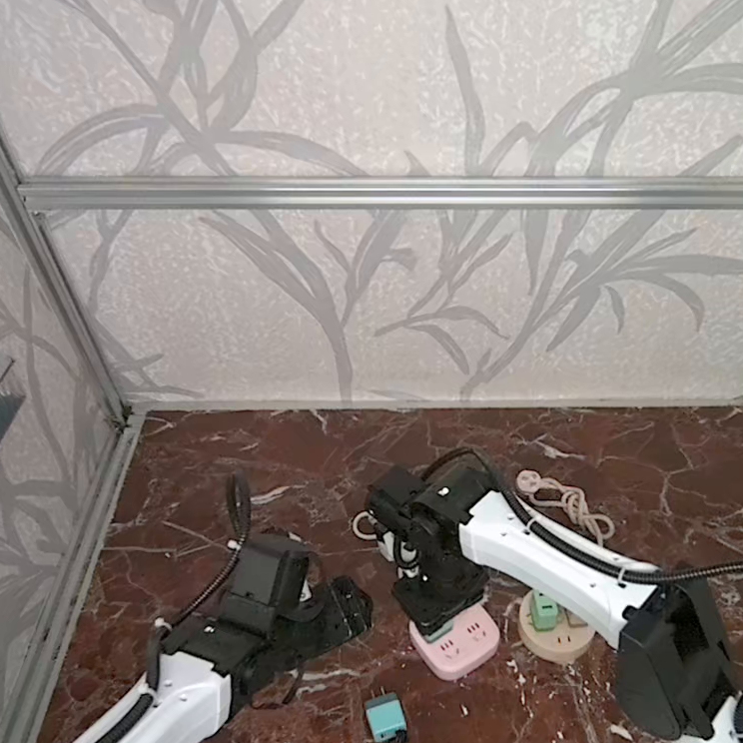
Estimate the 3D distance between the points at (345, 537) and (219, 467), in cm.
24.7
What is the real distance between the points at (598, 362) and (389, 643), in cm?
58.7
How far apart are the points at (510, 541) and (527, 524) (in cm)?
2.5
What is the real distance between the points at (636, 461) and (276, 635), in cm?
69.5
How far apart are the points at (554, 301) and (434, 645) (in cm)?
55.7
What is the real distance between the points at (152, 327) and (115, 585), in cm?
40.7
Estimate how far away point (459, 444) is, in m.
1.196
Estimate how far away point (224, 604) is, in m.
0.664
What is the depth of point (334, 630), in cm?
76.7
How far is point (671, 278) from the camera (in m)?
1.103
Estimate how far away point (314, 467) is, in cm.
117.1
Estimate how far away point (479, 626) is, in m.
0.950
